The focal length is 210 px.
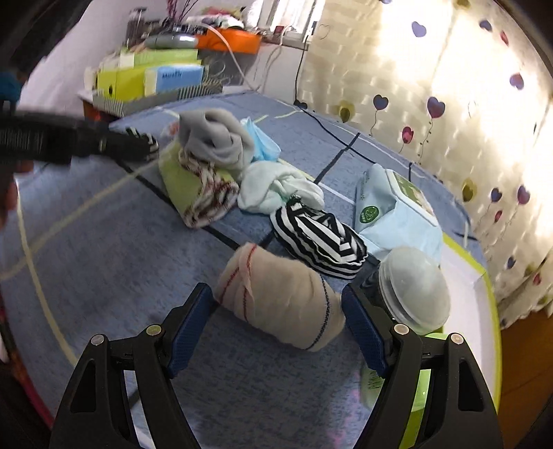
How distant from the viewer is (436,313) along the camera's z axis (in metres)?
0.106

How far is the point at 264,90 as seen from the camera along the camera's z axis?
640 mm

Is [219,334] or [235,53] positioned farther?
[235,53]

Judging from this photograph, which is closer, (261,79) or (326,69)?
(326,69)

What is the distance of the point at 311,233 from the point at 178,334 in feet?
0.399

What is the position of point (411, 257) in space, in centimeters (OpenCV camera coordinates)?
(10.2, 1.9, 13.5)

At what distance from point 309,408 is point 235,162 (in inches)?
7.32

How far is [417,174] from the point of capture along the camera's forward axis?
439 mm

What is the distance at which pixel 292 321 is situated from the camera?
0.108m

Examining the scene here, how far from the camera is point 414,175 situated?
43.2 cm

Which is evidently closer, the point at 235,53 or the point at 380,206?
the point at 380,206

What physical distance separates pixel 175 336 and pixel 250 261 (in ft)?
0.197

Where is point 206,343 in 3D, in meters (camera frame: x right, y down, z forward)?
(-0.044, 0.071, 0.116)

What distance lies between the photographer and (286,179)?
0.180m

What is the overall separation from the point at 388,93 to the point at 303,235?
526mm

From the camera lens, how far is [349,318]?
0.319 ft

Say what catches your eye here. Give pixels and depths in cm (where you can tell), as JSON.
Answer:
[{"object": "pale blue cloth", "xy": [276, 186], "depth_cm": 17.4}, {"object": "clear-lidded jar", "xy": [413, 288]}, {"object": "beige rolled sock", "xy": [282, 298], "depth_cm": 11.0}, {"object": "green-rimmed white tray", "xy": [463, 276]}]

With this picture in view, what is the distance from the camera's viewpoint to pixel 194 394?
92 millimetres
